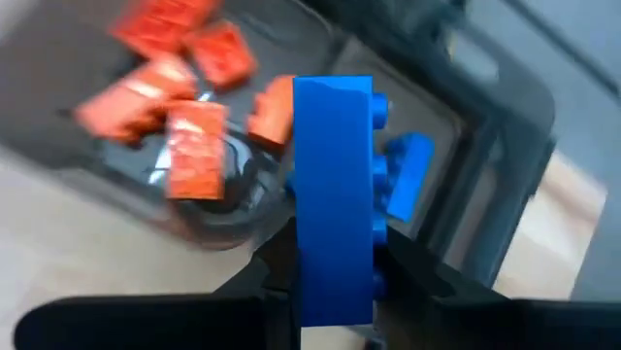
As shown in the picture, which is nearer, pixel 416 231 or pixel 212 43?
pixel 212 43

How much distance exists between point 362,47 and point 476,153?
5.18 inches

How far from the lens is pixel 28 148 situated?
205 mm

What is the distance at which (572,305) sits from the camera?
3.5cm

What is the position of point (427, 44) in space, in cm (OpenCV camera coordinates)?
(8.1, -9.3, 22.0)

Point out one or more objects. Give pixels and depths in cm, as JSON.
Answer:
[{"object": "blue block", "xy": [333, 198], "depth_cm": 8.1}]

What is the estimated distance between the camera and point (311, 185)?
0.081 meters

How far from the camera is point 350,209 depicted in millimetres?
81

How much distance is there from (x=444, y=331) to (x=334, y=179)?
0.041 m

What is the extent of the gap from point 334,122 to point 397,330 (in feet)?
0.177

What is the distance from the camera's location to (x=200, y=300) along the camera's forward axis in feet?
0.112

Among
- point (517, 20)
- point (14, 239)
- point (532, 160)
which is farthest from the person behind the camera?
point (517, 20)

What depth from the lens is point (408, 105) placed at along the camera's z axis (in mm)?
271

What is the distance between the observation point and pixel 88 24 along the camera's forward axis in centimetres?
21.6

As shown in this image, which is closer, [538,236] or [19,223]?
[19,223]

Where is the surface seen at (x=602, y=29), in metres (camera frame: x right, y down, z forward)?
(1.381, -0.700, 1.487)

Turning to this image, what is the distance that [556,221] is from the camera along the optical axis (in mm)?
311

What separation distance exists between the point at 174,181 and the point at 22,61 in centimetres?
12.9
